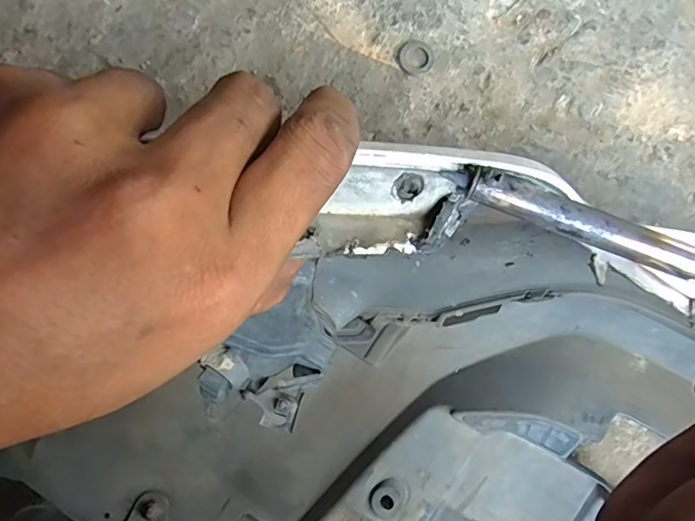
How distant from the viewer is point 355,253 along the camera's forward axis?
0.506ft

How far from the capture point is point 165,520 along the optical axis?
0.519 meters

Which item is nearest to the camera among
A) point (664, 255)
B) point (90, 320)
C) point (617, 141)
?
point (90, 320)

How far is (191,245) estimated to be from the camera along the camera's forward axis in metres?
0.104

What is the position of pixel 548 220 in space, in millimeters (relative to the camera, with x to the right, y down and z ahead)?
(61, -12, 153)

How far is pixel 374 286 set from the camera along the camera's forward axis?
44.6 centimetres

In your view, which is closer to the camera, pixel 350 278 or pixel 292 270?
pixel 292 270

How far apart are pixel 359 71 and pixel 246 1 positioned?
18.0cm

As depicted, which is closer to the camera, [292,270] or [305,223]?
[305,223]

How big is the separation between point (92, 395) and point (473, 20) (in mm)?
669

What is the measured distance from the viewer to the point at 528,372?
0.512 meters

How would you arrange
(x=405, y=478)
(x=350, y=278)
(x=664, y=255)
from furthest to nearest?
(x=405, y=478), (x=350, y=278), (x=664, y=255)

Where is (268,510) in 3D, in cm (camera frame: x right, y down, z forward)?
(-8.3, 26.4, 53.7)

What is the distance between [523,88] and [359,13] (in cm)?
22.9

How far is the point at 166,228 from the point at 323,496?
19.79 inches

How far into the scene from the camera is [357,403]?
0.551 meters

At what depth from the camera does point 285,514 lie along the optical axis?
21.09 inches

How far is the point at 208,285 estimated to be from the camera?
4.19 inches

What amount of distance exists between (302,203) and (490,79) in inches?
22.63

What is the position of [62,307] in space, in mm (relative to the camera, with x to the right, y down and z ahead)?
(-52, 9, 95)

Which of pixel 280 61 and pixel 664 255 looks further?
pixel 280 61

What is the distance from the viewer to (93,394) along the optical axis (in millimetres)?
108
